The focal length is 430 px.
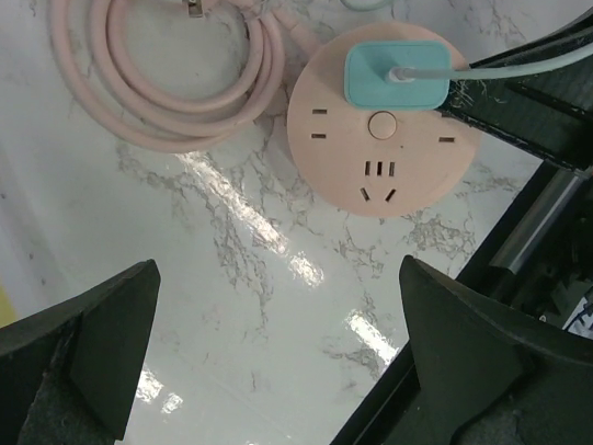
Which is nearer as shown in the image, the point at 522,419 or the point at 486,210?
the point at 522,419

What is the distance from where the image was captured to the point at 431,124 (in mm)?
221

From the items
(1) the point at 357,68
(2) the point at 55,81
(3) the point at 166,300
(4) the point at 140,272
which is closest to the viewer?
(4) the point at 140,272

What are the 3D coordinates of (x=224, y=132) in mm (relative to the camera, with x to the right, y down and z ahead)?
(-39, -49, 229)

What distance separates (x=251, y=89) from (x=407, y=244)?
15.1 centimetres

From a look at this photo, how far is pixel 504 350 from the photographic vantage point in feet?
0.27

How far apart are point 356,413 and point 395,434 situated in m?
0.04

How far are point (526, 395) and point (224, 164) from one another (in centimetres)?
19.4

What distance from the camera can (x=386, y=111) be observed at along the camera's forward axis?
8.63 inches

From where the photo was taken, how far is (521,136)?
0.673 ft

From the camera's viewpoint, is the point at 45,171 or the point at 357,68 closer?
the point at 357,68

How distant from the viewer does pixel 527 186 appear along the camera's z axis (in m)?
0.35

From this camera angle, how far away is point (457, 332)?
0.335 ft

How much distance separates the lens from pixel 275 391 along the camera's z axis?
27.3cm

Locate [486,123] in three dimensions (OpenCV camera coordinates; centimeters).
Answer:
(9.1, -4.8, 20.8)

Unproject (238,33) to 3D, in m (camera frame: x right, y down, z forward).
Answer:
(-0.032, -0.105, 0.235)

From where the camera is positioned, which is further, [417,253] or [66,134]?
[417,253]

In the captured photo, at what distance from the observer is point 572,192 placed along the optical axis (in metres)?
0.37

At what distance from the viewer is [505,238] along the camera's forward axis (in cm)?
35.9

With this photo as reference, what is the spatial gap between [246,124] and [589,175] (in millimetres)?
166

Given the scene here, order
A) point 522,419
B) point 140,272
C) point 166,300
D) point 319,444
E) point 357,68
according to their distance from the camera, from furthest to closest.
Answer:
point 319,444, point 166,300, point 357,68, point 140,272, point 522,419

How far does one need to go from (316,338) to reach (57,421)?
0.688 ft

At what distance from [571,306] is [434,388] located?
0.33 m
